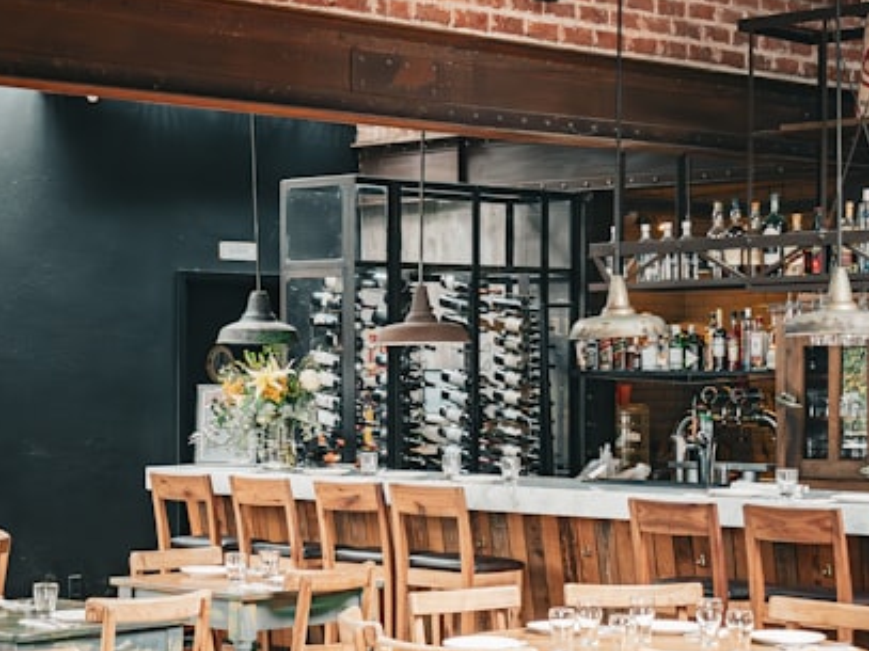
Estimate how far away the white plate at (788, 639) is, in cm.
592.4
